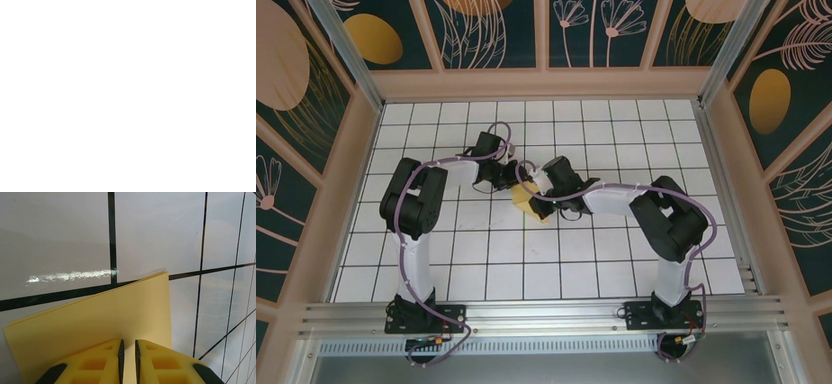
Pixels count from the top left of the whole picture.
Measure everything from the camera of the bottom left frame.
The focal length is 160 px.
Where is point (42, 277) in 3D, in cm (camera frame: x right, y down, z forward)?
(-3.4, -0.5, 6.2)

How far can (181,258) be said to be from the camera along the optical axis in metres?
0.123

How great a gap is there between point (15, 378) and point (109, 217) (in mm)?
80

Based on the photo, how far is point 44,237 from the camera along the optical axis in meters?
0.061

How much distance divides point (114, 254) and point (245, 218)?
8.66 inches

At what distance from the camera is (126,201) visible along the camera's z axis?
0.083 m

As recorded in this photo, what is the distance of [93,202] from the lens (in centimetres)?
7.1

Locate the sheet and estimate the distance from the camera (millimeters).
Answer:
[100,316], 82 millimeters

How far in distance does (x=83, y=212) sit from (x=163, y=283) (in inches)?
2.73

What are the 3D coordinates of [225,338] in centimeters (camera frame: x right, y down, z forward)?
(14.6, 7.3, 23.1)

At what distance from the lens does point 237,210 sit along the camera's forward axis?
0.608 ft

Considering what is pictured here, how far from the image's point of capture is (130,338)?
9.9cm

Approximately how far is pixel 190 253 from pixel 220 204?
0.070 m

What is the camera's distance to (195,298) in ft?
0.488

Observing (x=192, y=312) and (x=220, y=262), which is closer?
(x=192, y=312)

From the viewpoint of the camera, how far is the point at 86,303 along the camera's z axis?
0.250ft

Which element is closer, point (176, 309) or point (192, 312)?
point (176, 309)

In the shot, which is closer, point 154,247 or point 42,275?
point 42,275
